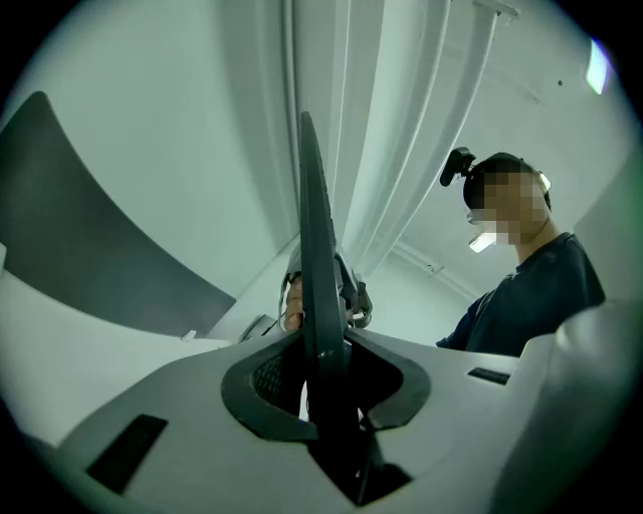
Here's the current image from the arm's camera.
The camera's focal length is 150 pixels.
### what is the distance from camera to point (x=274, y=223) minus the distance to point (x=335, y=156)
(in inches)
10.2 inches

### between point (x=315, y=329) and point (x=434, y=301) which is further from camera
point (x=434, y=301)

### is point (x=322, y=331) further away than 8 inches from cam
Yes or no?
no

### Does point (x=450, y=286) sit beyond the 200 inches mark from the camera? Yes or no?
no

